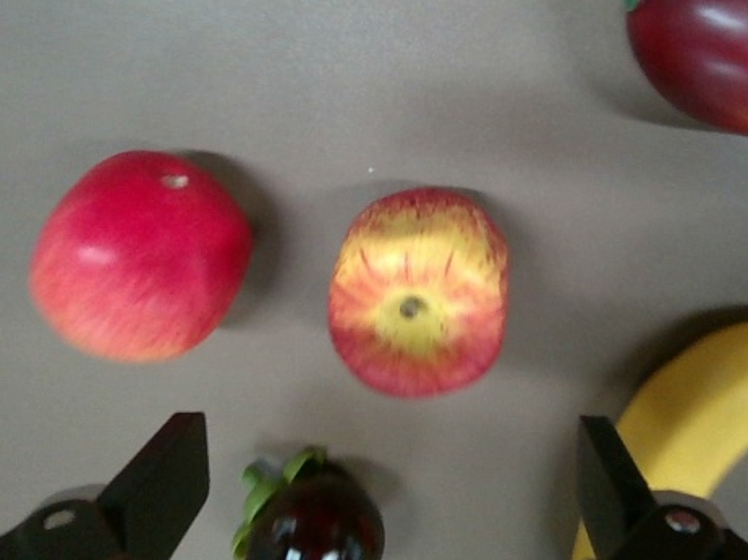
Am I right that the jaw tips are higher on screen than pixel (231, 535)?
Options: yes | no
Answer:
yes
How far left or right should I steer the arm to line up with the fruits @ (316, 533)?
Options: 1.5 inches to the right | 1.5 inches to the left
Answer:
1.5 inches to the left
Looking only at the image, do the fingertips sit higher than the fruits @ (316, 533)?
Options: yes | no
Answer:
yes
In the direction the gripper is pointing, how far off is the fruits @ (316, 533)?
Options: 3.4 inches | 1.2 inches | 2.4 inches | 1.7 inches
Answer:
3.4 inches
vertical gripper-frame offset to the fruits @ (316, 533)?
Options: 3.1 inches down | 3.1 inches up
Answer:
3.1 inches down
